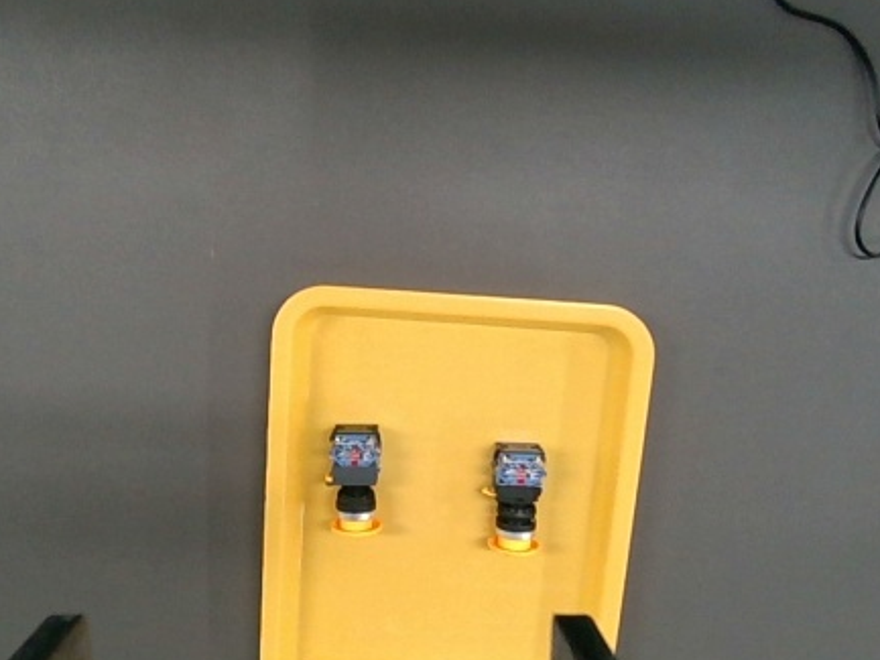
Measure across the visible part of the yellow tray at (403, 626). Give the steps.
Physical size: about 26.6 cm
Edges: (266, 497), (631, 525)
Size in the image = sqrt((631 - 266)^2 + (525 - 497)^2) = 366 px
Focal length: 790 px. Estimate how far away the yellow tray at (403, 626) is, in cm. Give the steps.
Distance = focal length * physical size / size in the image = 790 * 26.6 / 366 = 57.4 cm
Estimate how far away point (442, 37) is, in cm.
54.0
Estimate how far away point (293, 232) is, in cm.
57.0
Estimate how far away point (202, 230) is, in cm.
57.4
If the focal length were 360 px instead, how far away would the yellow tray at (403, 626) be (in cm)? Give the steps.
Distance = focal length * physical size / size in the image = 360 * 26.6 / 366 = 26.2 cm
